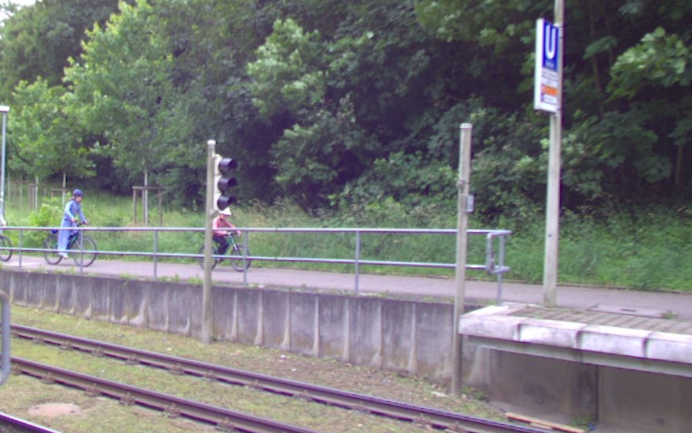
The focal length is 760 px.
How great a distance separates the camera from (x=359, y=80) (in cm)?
1753

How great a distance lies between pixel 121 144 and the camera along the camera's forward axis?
870 inches

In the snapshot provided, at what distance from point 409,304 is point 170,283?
4448mm

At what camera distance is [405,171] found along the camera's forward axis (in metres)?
16.8

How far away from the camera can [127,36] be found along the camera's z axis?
2050 cm

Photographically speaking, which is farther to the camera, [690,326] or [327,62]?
[327,62]

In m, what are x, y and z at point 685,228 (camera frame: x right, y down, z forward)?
(5.40, 0.17, 13.79)

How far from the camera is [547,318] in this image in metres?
9.28

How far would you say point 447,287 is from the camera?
491 inches

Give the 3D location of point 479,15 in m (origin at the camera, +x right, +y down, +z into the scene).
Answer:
(2.38, -3.61, 14.61)

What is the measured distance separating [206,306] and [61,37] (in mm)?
35243

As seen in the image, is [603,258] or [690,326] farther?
[603,258]

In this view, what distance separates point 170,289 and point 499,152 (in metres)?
7.08

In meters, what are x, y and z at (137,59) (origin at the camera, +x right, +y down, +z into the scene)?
(-5.92, -4.36, 20.85)

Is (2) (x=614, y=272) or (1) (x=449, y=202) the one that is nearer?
(2) (x=614, y=272)

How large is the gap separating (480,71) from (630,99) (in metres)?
2.73

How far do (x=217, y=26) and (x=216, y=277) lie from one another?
6676 mm

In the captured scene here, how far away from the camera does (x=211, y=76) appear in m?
18.4

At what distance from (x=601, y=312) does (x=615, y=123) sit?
5.09m

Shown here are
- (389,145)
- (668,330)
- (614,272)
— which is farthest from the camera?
(389,145)

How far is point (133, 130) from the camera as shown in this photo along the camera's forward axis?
21.2m

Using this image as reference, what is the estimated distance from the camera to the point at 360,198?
17614 mm

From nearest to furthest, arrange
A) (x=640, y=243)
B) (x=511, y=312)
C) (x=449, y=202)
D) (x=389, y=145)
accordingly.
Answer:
(x=511, y=312) → (x=640, y=243) → (x=449, y=202) → (x=389, y=145)
